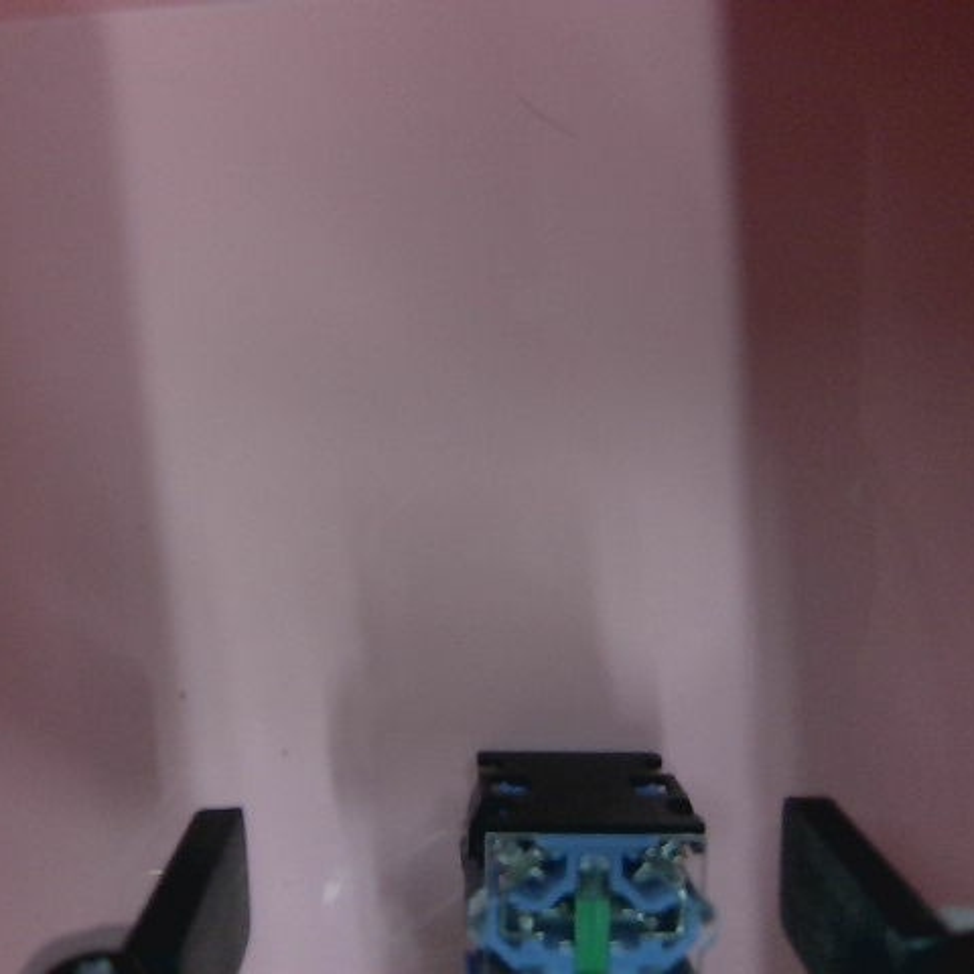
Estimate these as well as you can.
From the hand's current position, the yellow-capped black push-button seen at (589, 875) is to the right.
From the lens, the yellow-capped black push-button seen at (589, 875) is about 138 mm away.
